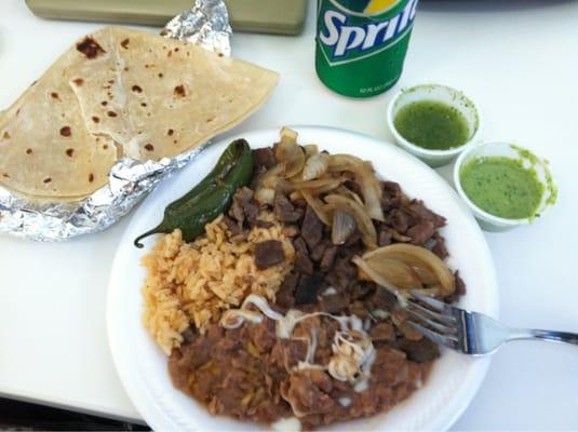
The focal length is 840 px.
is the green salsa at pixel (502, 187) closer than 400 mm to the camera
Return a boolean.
False

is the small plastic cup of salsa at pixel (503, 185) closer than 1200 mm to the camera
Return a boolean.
True

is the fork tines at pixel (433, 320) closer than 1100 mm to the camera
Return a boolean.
True

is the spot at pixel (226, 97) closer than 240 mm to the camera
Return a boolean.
False

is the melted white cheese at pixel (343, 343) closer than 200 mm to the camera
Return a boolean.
False

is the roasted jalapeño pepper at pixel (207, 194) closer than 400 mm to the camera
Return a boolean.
False

